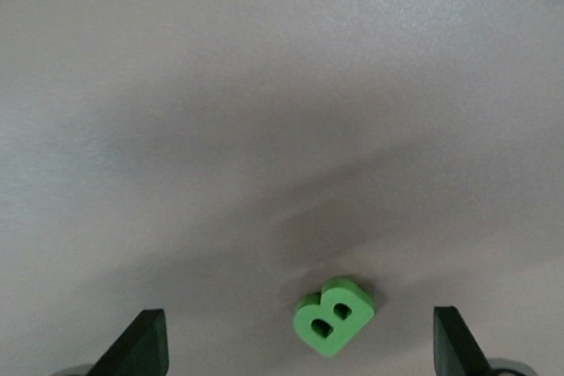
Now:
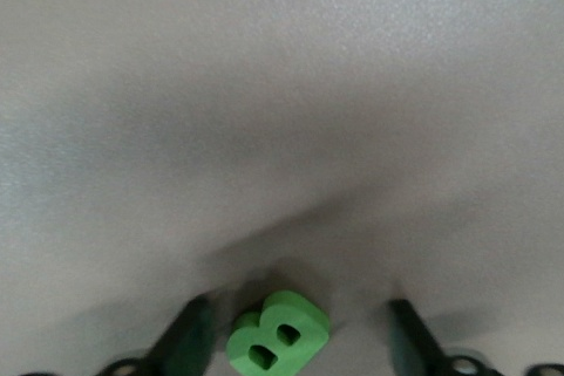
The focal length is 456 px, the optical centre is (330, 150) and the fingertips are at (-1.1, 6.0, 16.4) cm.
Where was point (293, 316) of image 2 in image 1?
[346, 297]
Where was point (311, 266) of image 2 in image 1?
[359, 258]
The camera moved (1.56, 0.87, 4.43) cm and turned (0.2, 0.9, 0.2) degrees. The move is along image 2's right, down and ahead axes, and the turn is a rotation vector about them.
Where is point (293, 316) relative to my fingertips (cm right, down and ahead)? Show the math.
Same point in image 1: (346, 297)
Lens distortion: small
With the camera's turn undone = (346, 297) rotated by (-0.2, -0.9, -0.2) degrees = (339, 299)
Disparity in x = 339 - 293 = 46 px
Pixels from centre = 339 - 330 = 9 px
Depth = (focal length * move right - pixels from centre * move ahead) / disparity = (456 * 1.56 - 9 * 4.43) / 46 = (711.36 - 39.87) / 46 = 671.49 / 46 = 14.6 cm
Right of the camera = (x - centre x) * depth / focal length = (293 - 330) * 14.6 / 456 = -1.2 cm
Down from the camera = (y - centre y) * depth / focal length = (316 - 150) * 14.6 / 456 = 5.3 cm
From the fingertips = (right, down, depth) - fingertips = (-1.2, 5.3, 14.6) - (-1.1, 6.0, 16.4) = (-0.1, -0.7, -1.8) cm
Between the fingers? yes
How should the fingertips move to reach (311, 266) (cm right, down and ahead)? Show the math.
Same point in image 1: (359, 258)
Lens distortion: small
With the camera's turn undone = (359, 258) rotated by (-0.2, -0.9, -0.2) degrees = (352, 259)
Disparity in x = 352 - 311 = 41 px
Pixels from centre = 352 - 330 = 22 px
Depth = (focal length * move right - pixels from centre * move ahead) / disparity = (456 * 1.56 - 22 * 4.43) / 41 = (711.36 - 97.46) / 41 = 613.9 / 41 = 15.0 cm
Right of the camera = (x - centre x) * depth / focal length = (311 - 330) * 15.0 / 456 = -0.6 cm
Down from the camera = (y - centre y) * depth / focal length = (266 - 150) * 15.0 / 456 = 3.8 cm
From the fingertips = (right, down, depth) - fingertips = (-0.6, 3.8, 15.0) - (-1.1, 6.0, 16.4) = (0.5, -2.2, -1.4) cm
Between the fingers? no
